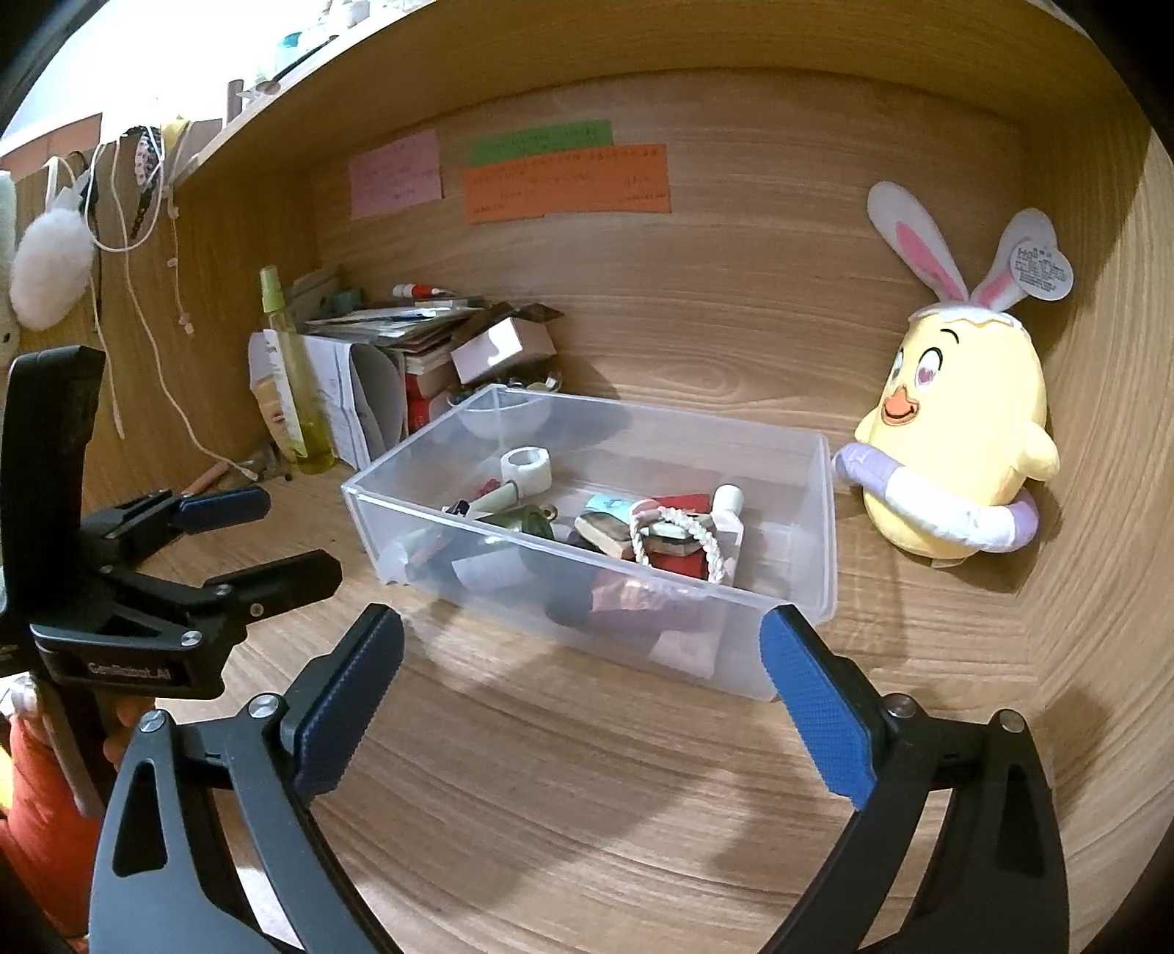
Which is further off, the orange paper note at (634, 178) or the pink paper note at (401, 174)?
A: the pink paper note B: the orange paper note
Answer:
A
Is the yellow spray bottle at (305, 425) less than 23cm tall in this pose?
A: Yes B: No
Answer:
A
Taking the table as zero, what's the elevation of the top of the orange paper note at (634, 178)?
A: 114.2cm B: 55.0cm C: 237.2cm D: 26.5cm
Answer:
D
